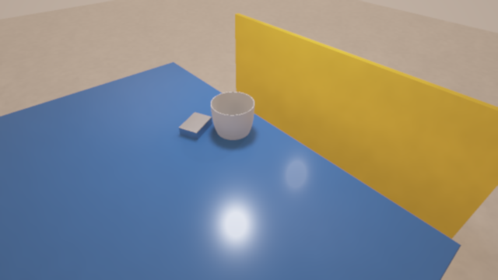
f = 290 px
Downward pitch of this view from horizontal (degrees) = 40
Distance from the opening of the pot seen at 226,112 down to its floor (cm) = 8.0
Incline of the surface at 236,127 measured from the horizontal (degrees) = 85
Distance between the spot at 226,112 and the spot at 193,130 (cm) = 12.2
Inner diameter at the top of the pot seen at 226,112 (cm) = 11.3
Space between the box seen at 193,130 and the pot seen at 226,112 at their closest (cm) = 1.3
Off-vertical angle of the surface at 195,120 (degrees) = 90
